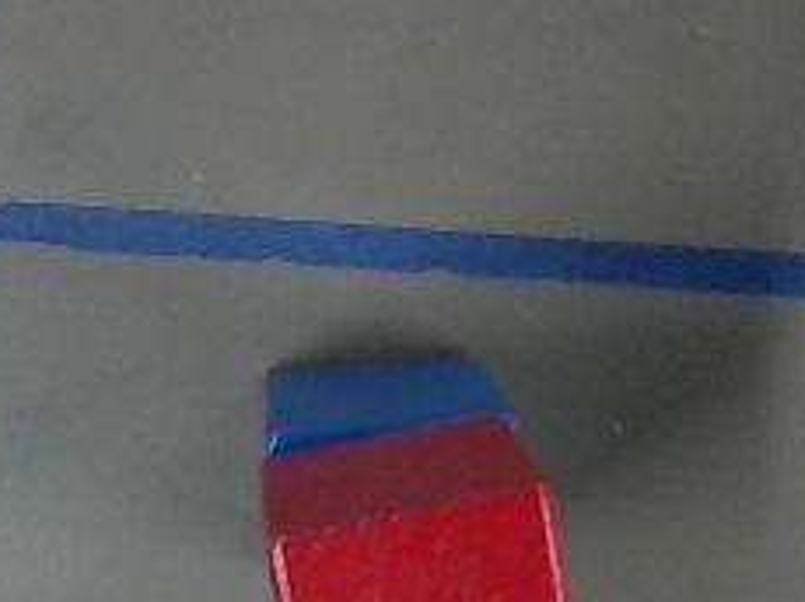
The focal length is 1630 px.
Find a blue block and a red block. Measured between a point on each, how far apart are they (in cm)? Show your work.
Blue block: at (348, 397), depth: about 33.7 cm
Red block: at (411, 537), depth: about 27.6 cm
Difference across the image: about 2.7 cm
Depth difference = 33.7 - 27.6 = 6.1 cm
Distance = sqrt(difference across the image^2 + depth difference^2) = sqrt(2.7^2 + 6.1^2) = 6.7 cm
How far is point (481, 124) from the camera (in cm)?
34.9
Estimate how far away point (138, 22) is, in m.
0.34
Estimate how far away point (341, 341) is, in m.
0.36
